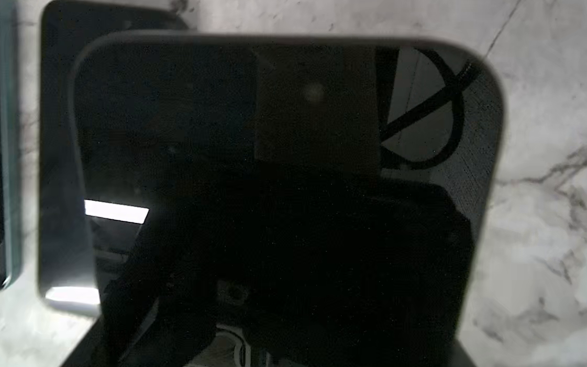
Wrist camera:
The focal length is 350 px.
[request] How far does the spot at column 510, row 266 lie from the point of view of this shot in centimetres? Leave out the unit.
[reply] 18.1
[request] Give me the range from the camera to the spot at column 472, row 282. Use centimetres. Leave out the unit.
[reply] 18.3
[request] Please estimate how far the spot at column 478, row 276 lies from the spot at column 555, row 29. Use centimetres. Leave out the unit.
[reply] 10.5
[request] Which one is more distant from the lens: the spot at column 53, row 13 or the spot at column 478, row 276?
[reply] spot at column 478, row 276
[request] The spot at column 555, row 29 — depth in centimetres? Leave out the unit.
[reply] 15.3
[request] Taking depth into account, what's the distance between the spot at column 53, row 13 and the spot at column 44, row 169 in centimetres? Leave out the unit.
[reply] 7.0
[request] How far into the scene is the spot at column 523, row 197, counting from the camera in centimetres? Leave out the unit.
[reply] 17.2
[request] Estimate depth: the spot at column 44, row 169. Use centimetres. Leave out the unit.
[reply] 15.8
